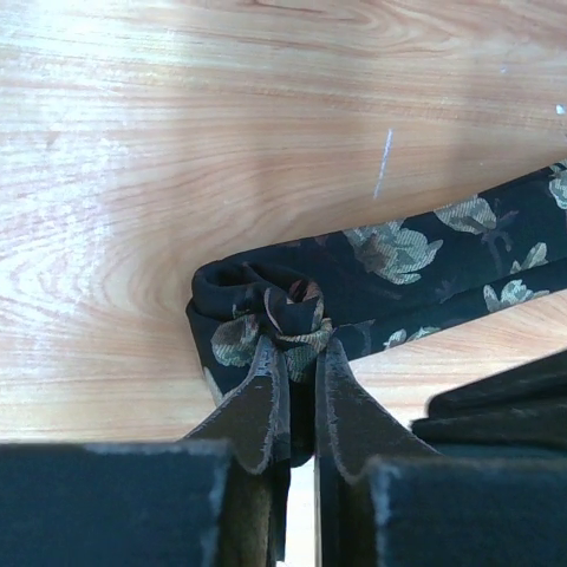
Robot, how far are your fingertips from the fabric located at column 379, row 284 (mm)? Roughly is fine. Leave out the unit.
41
